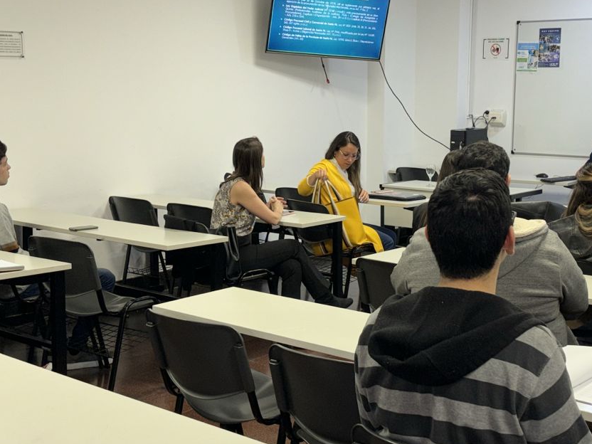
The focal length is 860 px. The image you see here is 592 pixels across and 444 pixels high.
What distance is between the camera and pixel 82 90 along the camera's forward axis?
20.0ft

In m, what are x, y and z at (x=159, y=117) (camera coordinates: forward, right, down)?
(6.61, -1.03, -0.79)

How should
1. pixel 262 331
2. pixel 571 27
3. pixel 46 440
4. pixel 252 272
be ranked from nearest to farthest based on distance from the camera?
pixel 46 440, pixel 262 331, pixel 252 272, pixel 571 27

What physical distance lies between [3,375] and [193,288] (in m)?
3.55

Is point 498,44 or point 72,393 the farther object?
point 498,44

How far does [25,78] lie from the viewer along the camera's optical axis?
18.9 feet

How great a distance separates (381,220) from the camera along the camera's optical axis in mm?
7494

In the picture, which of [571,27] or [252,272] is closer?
[252,272]

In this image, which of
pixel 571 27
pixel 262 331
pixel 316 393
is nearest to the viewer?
pixel 316 393

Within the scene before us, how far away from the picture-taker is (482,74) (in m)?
8.32

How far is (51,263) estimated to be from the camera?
12.4 feet

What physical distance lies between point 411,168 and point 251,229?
338 cm

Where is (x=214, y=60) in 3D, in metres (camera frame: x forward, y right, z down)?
(6.91, -0.65, -1.29)

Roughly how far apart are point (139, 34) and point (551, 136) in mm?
3913

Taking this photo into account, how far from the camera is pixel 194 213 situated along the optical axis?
18.1 feet

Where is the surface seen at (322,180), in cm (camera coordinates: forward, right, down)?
(579, 18, -28)

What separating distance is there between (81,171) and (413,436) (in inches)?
192

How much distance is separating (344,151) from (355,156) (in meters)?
0.13

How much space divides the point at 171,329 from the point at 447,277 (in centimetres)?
135

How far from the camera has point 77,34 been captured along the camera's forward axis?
601cm

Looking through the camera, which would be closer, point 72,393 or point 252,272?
point 72,393

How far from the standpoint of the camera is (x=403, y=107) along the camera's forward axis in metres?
8.46

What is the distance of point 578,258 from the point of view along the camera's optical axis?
11.7 feet
